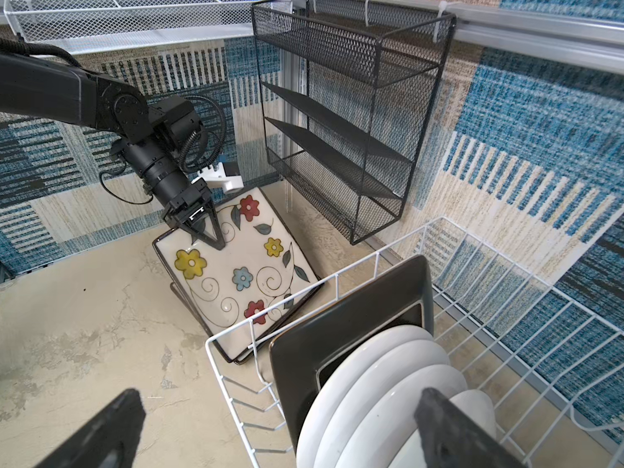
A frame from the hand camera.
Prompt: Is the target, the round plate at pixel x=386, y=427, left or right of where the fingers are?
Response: Right.

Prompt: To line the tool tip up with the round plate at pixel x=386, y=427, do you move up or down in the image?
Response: Down.

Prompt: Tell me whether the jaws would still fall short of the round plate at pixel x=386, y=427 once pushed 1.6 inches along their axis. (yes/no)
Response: Yes.

